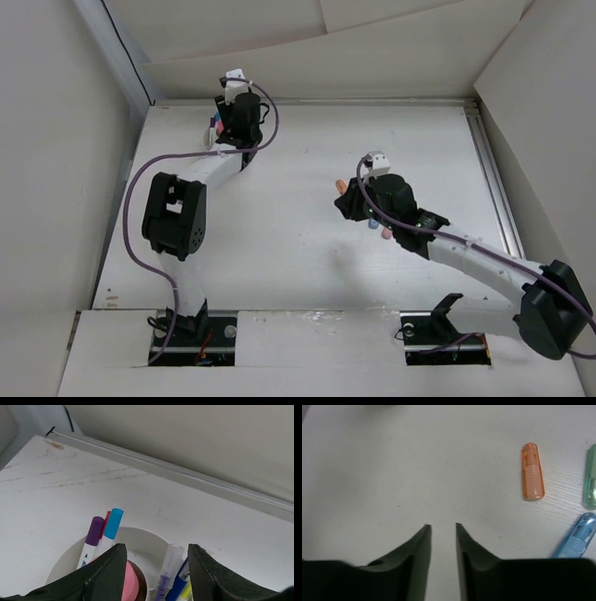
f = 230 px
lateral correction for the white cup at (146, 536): Left.
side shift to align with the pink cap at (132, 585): 19 mm to the left.
